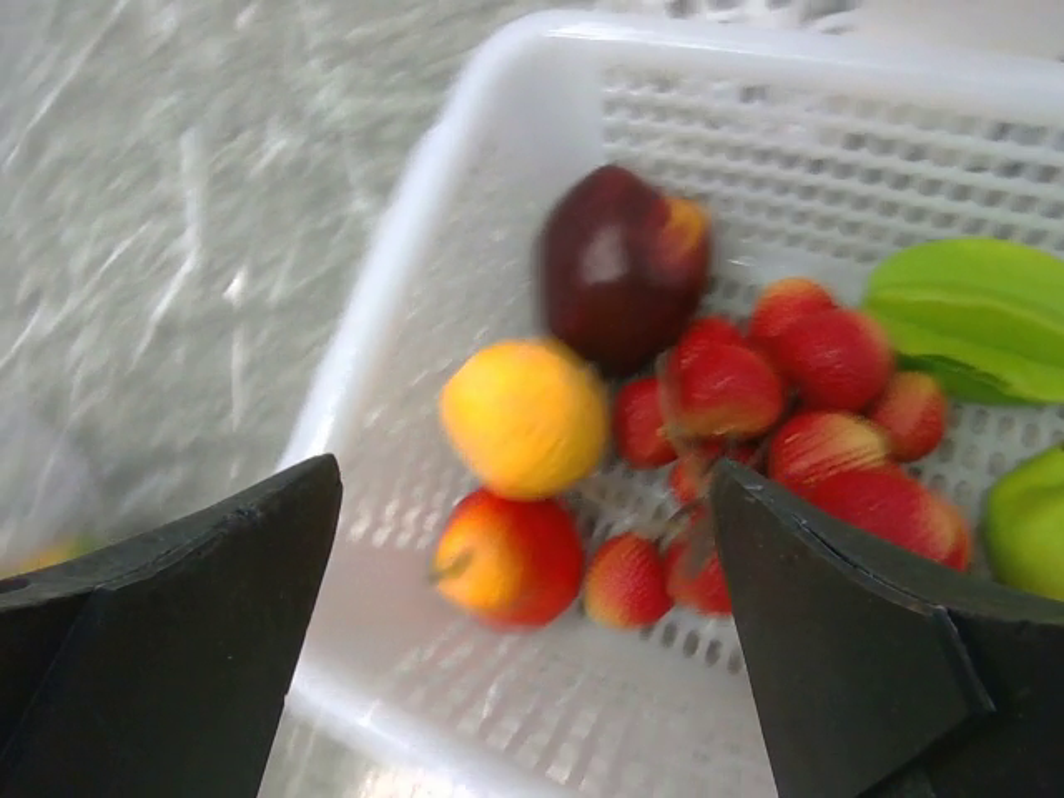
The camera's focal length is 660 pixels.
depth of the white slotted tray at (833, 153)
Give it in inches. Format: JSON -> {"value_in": 9.6}
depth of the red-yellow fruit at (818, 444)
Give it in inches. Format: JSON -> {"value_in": 8.4}
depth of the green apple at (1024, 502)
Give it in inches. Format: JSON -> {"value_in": 8.7}
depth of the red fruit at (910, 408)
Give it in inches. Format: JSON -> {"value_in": 9.5}
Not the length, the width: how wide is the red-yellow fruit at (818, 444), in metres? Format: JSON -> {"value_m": 0.037}
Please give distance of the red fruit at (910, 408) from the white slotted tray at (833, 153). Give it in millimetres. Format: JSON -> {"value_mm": 100}
